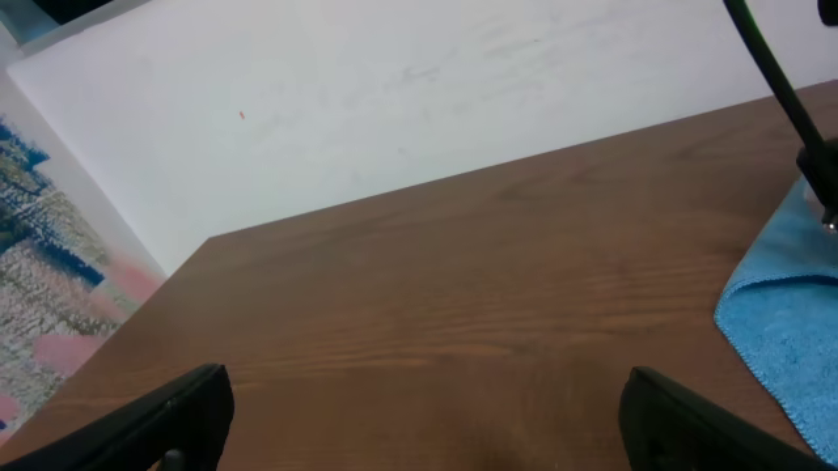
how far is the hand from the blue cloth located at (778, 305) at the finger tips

about 29.0 cm

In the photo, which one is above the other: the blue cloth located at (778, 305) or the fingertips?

the blue cloth located at (778, 305)

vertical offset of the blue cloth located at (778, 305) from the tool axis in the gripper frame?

down 8.7 cm

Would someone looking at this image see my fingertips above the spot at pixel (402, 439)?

yes

